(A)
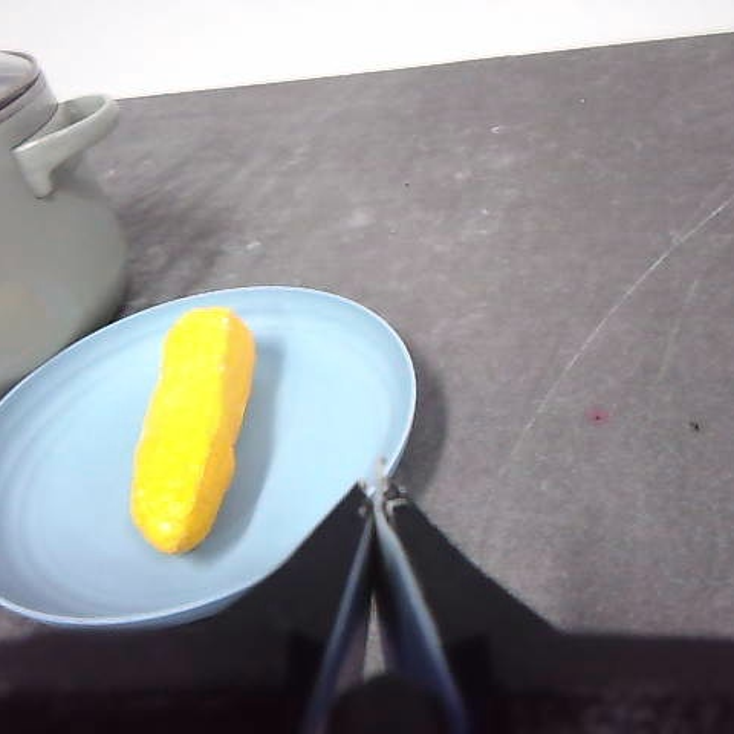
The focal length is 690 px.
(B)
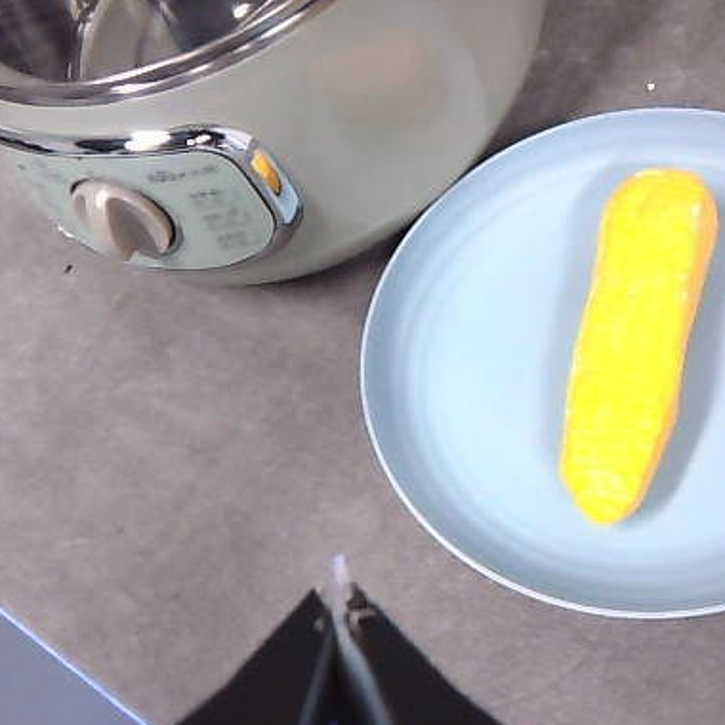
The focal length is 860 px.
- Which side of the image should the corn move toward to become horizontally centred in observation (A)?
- right
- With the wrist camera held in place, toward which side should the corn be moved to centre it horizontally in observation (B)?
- left
